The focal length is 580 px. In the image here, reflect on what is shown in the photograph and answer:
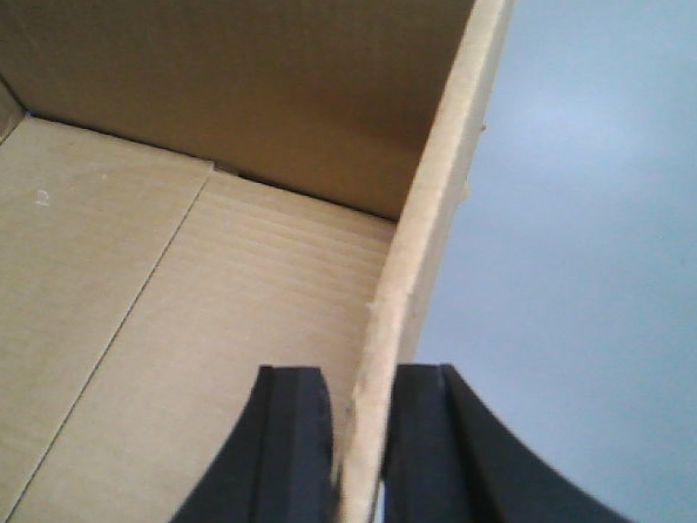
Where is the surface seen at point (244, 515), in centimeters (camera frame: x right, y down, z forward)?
(-1.3, 3.2, 7.5)

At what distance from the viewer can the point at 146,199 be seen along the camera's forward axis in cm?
35.1

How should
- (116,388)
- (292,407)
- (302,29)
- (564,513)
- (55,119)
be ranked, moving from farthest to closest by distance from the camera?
(55,119)
(116,388)
(302,29)
(292,407)
(564,513)

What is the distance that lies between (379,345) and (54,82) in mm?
321

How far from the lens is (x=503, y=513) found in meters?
0.069

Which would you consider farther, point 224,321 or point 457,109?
point 224,321

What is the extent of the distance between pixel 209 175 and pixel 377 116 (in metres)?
0.133

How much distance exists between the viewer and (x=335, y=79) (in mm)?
257

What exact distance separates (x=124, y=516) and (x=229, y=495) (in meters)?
0.226

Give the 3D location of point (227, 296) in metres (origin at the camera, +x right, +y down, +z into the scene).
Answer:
(-0.067, 0.019, 0.320)

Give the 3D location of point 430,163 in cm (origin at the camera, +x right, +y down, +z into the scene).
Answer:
(1.5, -1.8, 10.9)

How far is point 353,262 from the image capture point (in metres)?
0.325

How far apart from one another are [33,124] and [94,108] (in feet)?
0.211

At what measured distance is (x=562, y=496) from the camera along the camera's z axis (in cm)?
7.1

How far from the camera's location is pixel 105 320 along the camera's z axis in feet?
1.035

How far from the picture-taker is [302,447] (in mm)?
87

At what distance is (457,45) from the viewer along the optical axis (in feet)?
0.709

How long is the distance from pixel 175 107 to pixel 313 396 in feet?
0.857

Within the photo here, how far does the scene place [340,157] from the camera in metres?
0.305

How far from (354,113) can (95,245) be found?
174 mm

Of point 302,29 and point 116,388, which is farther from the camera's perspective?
point 116,388

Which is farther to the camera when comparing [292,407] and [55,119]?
[55,119]

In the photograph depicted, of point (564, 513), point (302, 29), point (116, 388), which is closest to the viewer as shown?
point (564, 513)
